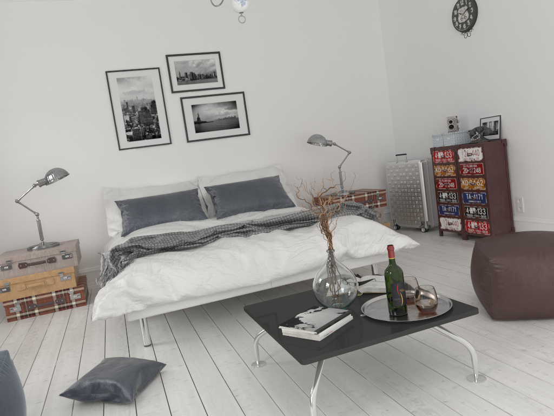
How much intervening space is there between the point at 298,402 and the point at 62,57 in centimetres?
420

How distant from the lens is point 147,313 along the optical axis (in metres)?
2.93

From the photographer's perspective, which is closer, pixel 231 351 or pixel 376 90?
pixel 231 351

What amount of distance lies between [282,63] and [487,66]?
2.21 metres

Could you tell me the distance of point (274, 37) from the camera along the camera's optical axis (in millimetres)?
5481

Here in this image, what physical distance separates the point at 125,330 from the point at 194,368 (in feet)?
3.45

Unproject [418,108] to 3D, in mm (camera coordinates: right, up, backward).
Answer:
(1624, 1146, -5507)

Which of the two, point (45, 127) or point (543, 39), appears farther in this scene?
point (45, 127)

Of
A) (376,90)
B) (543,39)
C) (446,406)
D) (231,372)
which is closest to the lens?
(446,406)

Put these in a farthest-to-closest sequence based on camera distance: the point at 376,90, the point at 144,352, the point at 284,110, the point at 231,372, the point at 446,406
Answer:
the point at 376,90
the point at 284,110
the point at 144,352
the point at 231,372
the point at 446,406

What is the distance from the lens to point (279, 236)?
3.31 meters

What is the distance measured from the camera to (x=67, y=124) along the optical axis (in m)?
4.82

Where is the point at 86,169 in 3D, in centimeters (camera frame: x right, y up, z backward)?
(-195, 39, -489)

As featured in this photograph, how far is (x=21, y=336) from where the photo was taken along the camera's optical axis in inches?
143

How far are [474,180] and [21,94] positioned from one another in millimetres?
4406

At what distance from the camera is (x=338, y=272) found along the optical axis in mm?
2174

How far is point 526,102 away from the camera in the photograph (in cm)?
412

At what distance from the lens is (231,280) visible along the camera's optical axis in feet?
9.86

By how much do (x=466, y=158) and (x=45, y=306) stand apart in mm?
4036

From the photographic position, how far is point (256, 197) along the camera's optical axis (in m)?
4.80

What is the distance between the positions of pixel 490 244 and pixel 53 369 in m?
2.69

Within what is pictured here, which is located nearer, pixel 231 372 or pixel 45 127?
pixel 231 372

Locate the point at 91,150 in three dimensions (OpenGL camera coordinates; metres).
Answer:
(-1.89, 0.58, -4.90)
